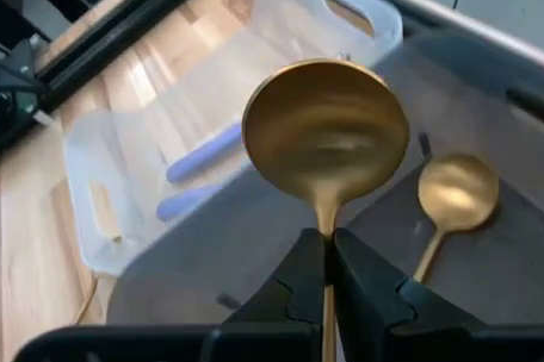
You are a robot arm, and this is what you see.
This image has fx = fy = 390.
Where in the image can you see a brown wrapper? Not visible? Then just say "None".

None

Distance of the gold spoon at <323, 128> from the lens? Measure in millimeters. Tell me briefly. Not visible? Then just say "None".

Estimated at 106 millimeters.

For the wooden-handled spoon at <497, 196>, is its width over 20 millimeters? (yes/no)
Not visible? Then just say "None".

None

